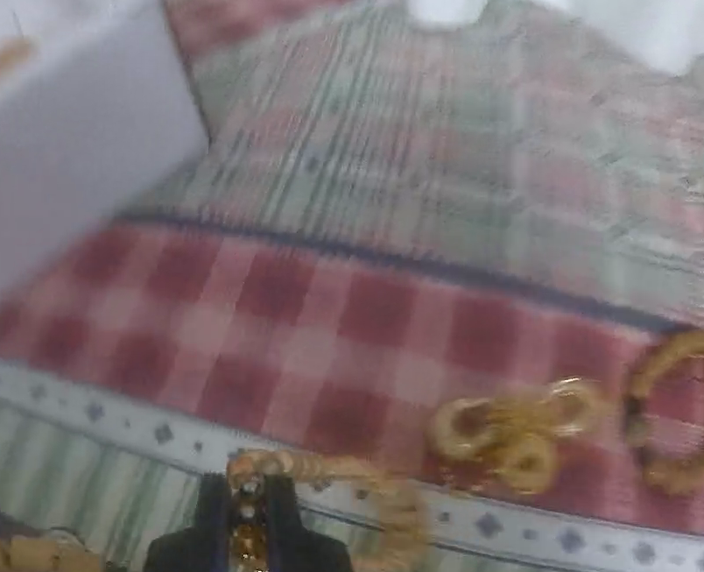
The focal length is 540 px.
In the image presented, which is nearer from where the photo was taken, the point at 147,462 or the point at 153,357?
the point at 147,462

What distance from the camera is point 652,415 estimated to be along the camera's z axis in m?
0.196

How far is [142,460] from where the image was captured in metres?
0.192

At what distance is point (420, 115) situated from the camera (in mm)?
294

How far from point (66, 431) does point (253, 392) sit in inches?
3.29

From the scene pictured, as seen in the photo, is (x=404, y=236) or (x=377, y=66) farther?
(x=377, y=66)

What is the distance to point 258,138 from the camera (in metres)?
0.288

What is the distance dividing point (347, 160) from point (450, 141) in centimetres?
5.8

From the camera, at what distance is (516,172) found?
0.269m

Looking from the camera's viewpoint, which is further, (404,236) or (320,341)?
(404,236)

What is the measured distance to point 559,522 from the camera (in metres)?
0.176

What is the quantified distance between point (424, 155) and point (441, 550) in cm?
19.0

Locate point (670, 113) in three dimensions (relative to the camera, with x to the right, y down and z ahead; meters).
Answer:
(0.215, -0.116, 0.297)

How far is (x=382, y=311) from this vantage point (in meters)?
0.227

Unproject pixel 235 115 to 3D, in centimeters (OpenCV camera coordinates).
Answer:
(-6.5, -10.2, 30.0)

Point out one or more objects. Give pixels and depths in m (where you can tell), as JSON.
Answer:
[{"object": "gold chain", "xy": [393, 520]}, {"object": "gold ornament", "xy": [505, 432], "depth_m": 0.191}, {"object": "beaded bracelet", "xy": [682, 415]}]

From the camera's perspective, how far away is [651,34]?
310 millimetres

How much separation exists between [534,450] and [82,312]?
20.7 cm
